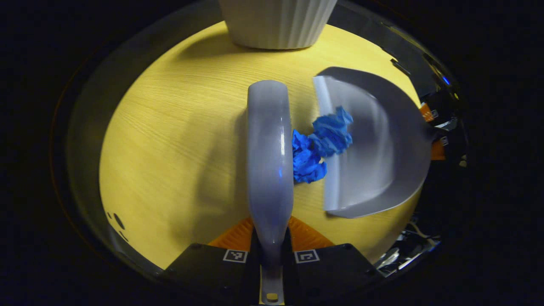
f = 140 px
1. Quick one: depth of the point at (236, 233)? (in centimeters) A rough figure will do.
I'd say 9 cm.
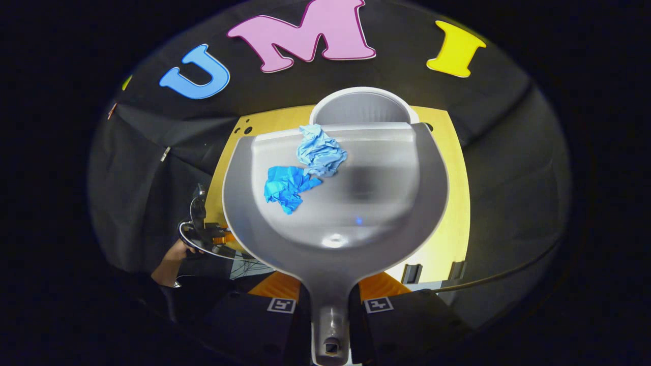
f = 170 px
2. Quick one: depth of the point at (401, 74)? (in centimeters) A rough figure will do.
I'd say 32 cm.
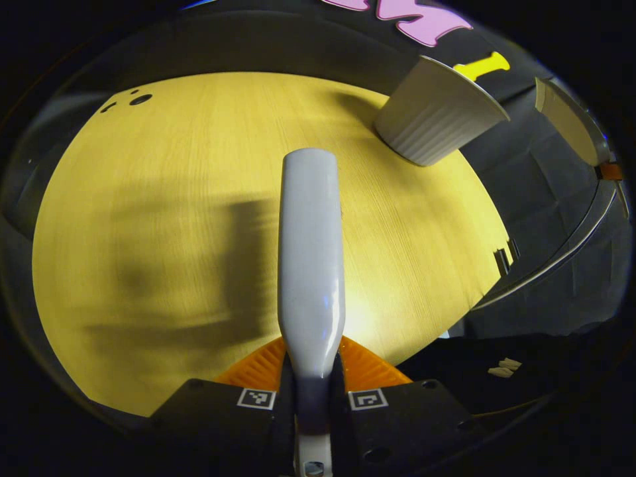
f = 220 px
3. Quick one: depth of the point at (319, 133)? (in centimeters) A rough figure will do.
I'd say 32 cm.
